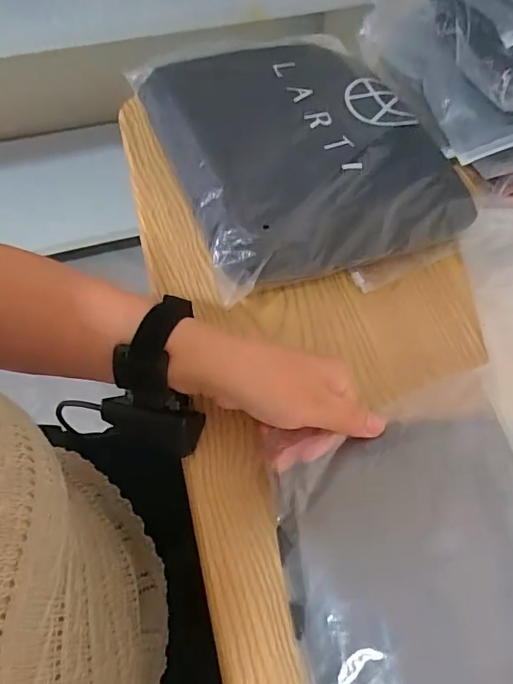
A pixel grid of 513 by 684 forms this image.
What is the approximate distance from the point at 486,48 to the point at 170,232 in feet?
1.031

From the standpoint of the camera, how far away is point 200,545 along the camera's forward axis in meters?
0.328

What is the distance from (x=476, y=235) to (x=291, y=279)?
0.595 feet

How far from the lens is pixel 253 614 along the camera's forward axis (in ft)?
1.011

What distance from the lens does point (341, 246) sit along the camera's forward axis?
1.324 ft

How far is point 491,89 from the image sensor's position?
1.305 ft

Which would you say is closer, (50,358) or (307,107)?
(50,358)

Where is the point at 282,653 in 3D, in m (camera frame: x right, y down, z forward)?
(0.016, 0.188, 0.298)

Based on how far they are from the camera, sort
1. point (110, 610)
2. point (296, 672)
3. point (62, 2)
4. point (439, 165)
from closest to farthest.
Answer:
point (296, 672)
point (110, 610)
point (439, 165)
point (62, 2)

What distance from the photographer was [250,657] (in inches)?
11.73

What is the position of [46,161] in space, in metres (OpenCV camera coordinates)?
(-0.598, -0.514, 1.409)

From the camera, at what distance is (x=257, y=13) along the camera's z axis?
983 millimetres

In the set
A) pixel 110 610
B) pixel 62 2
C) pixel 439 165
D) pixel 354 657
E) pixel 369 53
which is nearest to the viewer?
pixel 354 657

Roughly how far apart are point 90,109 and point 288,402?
124.6 centimetres

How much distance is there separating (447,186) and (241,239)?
0.193 m

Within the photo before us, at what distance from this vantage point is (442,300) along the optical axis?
42.4cm

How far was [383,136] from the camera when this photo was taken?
1.447 ft

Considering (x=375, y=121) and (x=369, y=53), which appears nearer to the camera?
(x=375, y=121)

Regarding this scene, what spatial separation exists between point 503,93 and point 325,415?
29.0 cm

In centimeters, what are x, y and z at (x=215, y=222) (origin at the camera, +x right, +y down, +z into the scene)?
(-3.2, -9.4, 38.9)

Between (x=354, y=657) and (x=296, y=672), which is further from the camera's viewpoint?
(x=296, y=672)

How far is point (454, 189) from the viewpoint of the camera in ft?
1.406

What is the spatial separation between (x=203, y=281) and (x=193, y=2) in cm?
83.9
